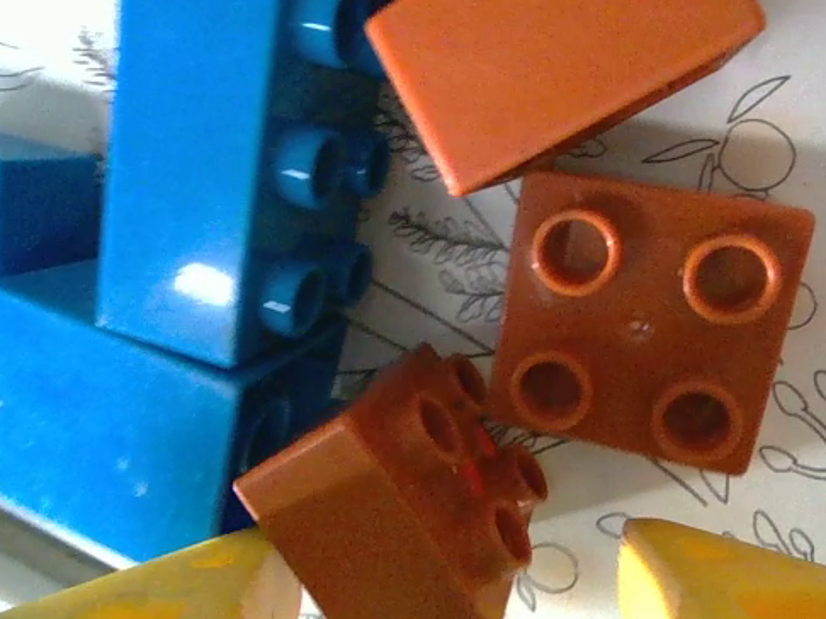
As shown by the wrist cam, the gripper reaches the orange-brown lego at pixel (653,293) in aim by moving up.
The lateral and vertical move bringing the gripper in line with the small blue plastic brick at pixel (248,153) is 2.4 centimetres left and 5.6 centimetres up.
The left-right offset of the orange-brown lego at pixel (653,293) with respect to the end effector is 2.2 centimetres right.
